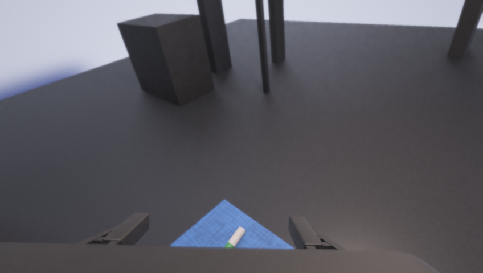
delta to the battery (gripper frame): right 0.007 metres; down 0.083 metres; forward 0.167 metres
